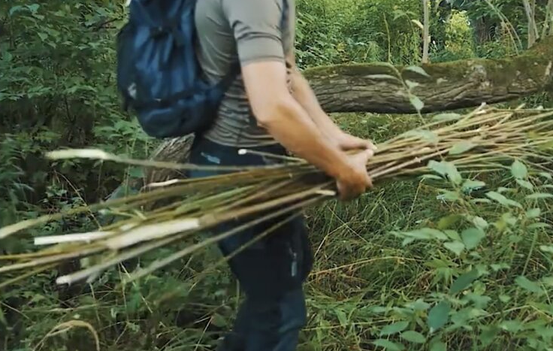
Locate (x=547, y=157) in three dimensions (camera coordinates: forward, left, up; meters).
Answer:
(2.64, -1.15, 0.07)

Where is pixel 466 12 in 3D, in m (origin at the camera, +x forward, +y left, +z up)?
(7.40, -2.25, 1.93)

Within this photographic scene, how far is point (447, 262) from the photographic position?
2.59m

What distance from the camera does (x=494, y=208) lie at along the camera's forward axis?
12.0 ft

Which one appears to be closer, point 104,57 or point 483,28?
point 104,57

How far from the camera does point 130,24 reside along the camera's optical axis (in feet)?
6.36

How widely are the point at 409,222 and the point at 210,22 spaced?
2.21m

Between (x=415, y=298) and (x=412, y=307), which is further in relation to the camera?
(x=415, y=298)

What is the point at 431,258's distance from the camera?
10.3 feet

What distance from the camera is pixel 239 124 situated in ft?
6.31

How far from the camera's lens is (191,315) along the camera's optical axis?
2.96m

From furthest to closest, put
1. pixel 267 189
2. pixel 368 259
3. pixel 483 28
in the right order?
pixel 483 28 > pixel 368 259 > pixel 267 189

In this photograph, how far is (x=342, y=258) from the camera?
3500 millimetres

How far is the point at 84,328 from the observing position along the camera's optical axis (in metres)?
2.66

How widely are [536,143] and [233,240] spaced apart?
1138 mm

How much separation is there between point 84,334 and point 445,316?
1.43 meters

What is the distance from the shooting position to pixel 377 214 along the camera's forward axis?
3.81 meters

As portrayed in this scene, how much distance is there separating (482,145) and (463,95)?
186cm

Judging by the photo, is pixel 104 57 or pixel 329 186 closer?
pixel 329 186

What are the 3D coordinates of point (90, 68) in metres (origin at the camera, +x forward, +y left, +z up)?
(3.86, 1.08, 0.63)

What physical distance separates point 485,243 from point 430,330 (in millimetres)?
1397

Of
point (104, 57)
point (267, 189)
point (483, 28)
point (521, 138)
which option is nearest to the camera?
point (267, 189)

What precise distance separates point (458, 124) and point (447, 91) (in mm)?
1718
